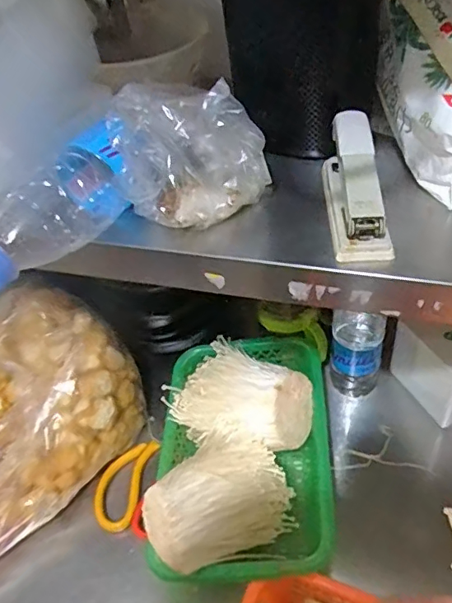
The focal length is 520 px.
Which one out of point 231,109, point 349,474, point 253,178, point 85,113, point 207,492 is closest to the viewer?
point 231,109

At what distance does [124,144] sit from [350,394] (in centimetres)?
41.7

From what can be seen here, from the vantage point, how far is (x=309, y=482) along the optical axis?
0.646 m

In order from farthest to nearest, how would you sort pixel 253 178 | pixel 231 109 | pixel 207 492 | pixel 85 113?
pixel 207 492 → pixel 85 113 → pixel 253 178 → pixel 231 109

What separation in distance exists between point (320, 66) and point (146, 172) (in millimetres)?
165

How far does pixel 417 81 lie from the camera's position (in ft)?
1.201

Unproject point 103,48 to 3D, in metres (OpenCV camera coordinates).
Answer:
(-0.133, -0.275, 0.556)

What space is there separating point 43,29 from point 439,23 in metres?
0.289

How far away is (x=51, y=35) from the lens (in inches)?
14.98

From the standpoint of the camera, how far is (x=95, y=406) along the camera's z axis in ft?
2.119

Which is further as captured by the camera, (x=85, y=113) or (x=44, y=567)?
(x=44, y=567)

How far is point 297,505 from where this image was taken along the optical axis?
0.644 meters

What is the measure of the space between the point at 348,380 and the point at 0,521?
40.5cm

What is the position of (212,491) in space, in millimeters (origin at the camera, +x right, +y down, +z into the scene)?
(-13, 192, 550)

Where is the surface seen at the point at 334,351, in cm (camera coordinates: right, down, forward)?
(13.4, 6.0, 64.2)

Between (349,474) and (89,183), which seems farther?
(349,474)

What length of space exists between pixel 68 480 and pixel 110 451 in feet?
0.180

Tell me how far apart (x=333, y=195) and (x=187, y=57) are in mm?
200

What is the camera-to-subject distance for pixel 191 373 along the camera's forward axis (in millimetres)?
660

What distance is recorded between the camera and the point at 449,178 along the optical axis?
1.230 feet

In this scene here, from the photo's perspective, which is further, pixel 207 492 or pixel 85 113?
pixel 207 492

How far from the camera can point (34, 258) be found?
0.374 meters

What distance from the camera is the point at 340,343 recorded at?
632mm
